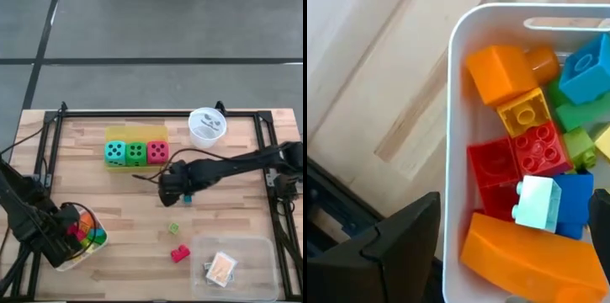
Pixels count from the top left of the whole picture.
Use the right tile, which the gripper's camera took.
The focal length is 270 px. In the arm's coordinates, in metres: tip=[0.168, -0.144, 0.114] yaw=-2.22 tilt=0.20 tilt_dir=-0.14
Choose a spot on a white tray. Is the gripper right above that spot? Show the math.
White tray: pixel (453, 126)
Going straight down, the gripper lands at: (513, 160)
Error right in the picture ~ -0.035 m
Error up in the picture ~ 0.025 m
Picture right, in the arm's axes = (cos(yaw), sin(yaw)) = (cos(-2.22), sin(-2.22)) = (-0.605, -0.797)
Picture up, in the arm's axes = (-sin(yaw), cos(yaw)) = (0.797, -0.605)
Move = error right * picture right + error up * picture up = -0.035 * (-0.605, -0.797) + 0.025 * (0.797, -0.605) = (0.041, 0.013) m
Target = tip + move = (0.168, -0.144) + (0.041, 0.013) = (0.209, -0.131) m
Length of the move = sqrt(0.041**2 + 0.013**2) = 0.043 m
Lined up (within 0.02 m)? 0.043 >= 0.02, so no
